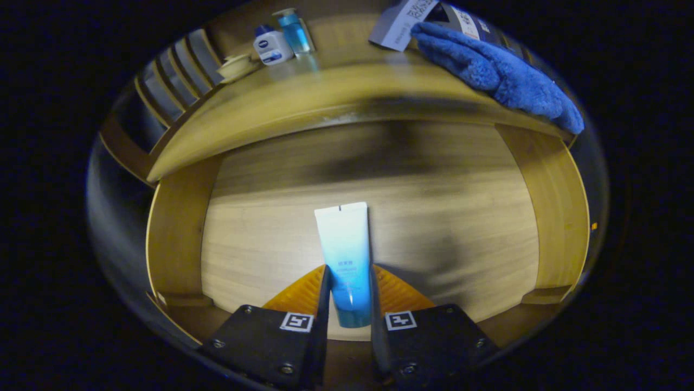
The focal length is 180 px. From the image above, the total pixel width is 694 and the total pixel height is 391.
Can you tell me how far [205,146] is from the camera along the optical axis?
0.108 m

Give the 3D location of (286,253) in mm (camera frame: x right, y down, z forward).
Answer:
(-72, 64, 179)

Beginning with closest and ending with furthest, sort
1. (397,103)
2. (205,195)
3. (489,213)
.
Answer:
1. (397,103)
2. (489,213)
3. (205,195)

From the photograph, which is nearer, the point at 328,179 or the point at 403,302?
the point at 403,302

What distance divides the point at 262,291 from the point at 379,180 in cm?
20.3

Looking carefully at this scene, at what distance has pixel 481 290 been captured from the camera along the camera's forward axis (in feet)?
0.451

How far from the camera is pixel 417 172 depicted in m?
0.198

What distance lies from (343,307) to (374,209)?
116 mm

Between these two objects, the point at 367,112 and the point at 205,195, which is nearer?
the point at 367,112

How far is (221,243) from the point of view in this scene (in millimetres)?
191

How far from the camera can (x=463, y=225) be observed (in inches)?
6.70

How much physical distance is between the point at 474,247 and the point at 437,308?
13.6 cm

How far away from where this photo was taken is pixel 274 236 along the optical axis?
18.7cm

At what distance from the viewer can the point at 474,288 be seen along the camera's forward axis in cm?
14.1

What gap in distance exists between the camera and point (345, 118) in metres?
0.099

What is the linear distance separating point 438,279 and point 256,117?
240 millimetres

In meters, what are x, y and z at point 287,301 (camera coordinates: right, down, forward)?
(-0.036, 0.063, 0.081)
